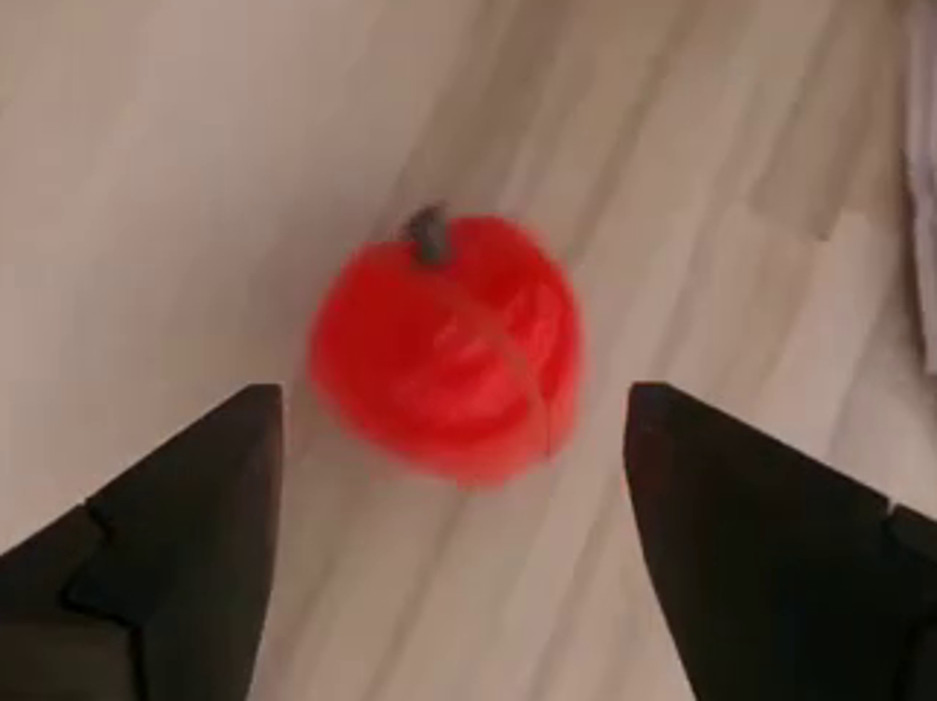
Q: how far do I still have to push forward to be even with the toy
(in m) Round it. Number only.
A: 0.08
